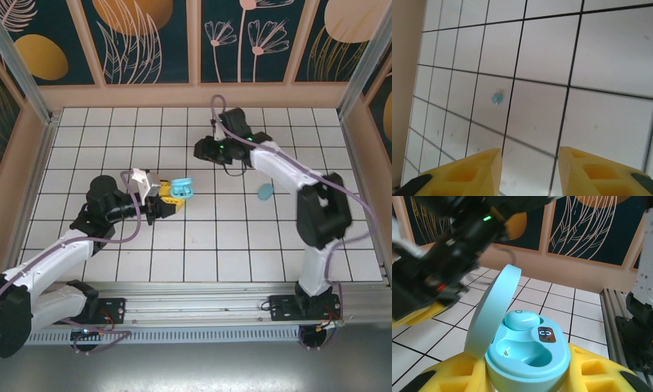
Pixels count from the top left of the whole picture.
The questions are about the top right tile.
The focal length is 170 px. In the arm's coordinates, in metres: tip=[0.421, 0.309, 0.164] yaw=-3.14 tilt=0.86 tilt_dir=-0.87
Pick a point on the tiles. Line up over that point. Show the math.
Tiles: at (605, 52)
Where the gripper would land: (601, 135)
Error right in the picture ≈ 0.014 m
Error up in the picture ≈ 0.100 m
Picture right, in the arm's axes = (cos(yaw), sin(yaw)) = (cos(-3.14), sin(-3.14)) = (-1.000, -0.002)
Picture up, in the arm's axes = (-sin(yaw), cos(yaw)) = (0.002, -1.000)
Move = error right × picture right + error up × picture up = 0.014 × (-1.000, -0.002) + 0.100 × (0.002, -1.000) = (-0.014, -0.100) m
Target = tip + move = (0.421, 0.309) + (-0.014, -0.100) = (0.407, 0.209) m
Length of the move = √((-0.014)² + (-0.100)²) = 0.101 m
Lined up before moving (within 0.02 m)? 0.101 ≥ 0.02, so no
